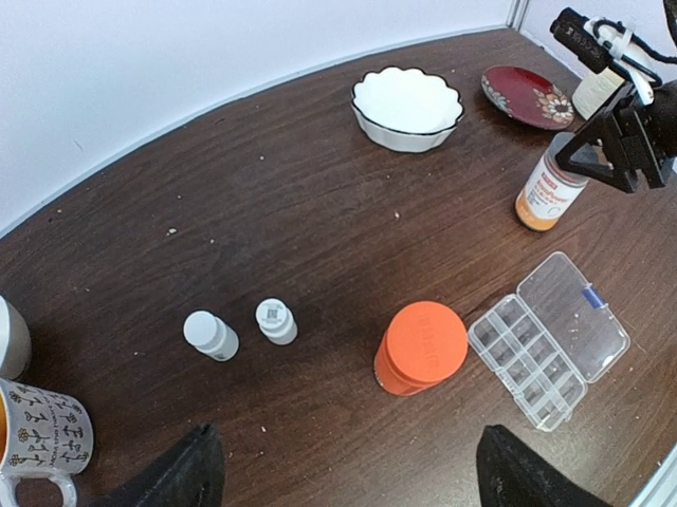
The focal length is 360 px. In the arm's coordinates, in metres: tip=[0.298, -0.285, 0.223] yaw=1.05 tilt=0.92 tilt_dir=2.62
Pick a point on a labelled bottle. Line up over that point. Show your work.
Labelled bottle: pixel (551, 189)
Going straight down, the gripper lands at: (352, 442)
Offset right in the image: about 0.196 m
Offset up in the image: about 0.211 m
Image right, in the arm's axes = (cos(yaw), sin(yaw)) = (cos(1.05), sin(1.05)) = (0.498, 0.867)
Image up, in the arm's axes = (-sin(yaw), cos(yaw)) = (-0.867, 0.498)
Move = offset right * image right + offset up * image up = 0.196 * (0.498, 0.867) + 0.211 * (-0.867, 0.498) = (-0.085, 0.275) m
New position = tip + move = (0.298, -0.285) + (-0.085, 0.275) = (0.213, -0.010) m
Length of the move = sqrt((-0.085)^2 + 0.275^2) = 0.288 m
Lined up already (within 0.02 m)? 0.288 >= 0.02, so no
